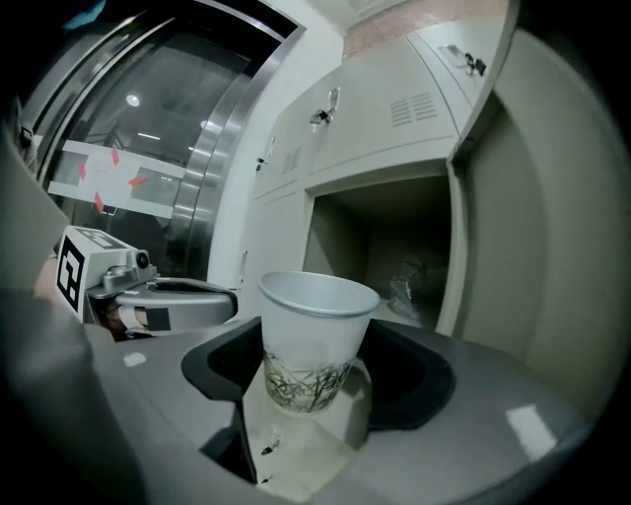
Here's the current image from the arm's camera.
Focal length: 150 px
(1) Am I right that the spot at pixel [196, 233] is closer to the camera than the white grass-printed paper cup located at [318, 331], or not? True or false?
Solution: false
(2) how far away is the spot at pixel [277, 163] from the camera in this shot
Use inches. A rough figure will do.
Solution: around 16 in
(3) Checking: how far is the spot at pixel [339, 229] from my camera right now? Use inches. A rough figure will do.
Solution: around 17 in
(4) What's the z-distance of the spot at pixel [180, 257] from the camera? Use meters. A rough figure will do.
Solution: around 0.38 m
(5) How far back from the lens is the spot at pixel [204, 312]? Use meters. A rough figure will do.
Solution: around 0.10 m
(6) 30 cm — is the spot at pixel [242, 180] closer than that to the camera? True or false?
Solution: false
